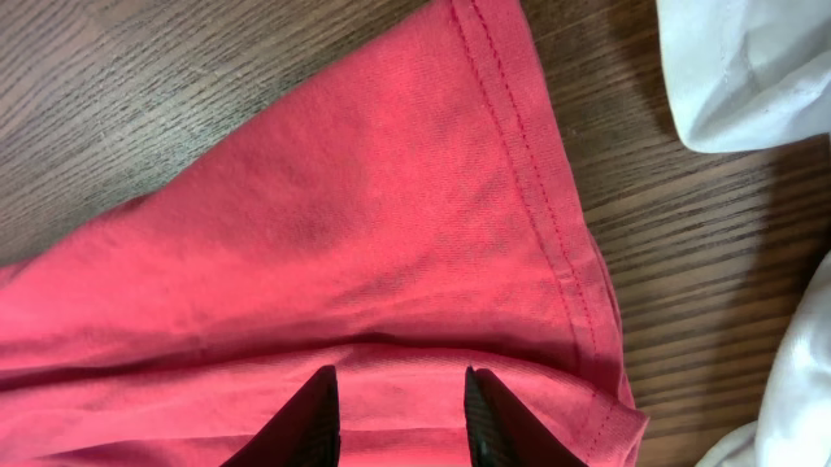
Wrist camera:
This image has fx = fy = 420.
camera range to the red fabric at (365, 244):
0.151 m
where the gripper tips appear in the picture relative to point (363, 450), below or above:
above
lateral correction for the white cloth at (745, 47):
0.087 m right
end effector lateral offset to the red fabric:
0.017 m left
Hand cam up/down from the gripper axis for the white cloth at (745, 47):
up
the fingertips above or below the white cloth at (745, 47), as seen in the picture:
below
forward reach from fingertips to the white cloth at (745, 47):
0.048 m
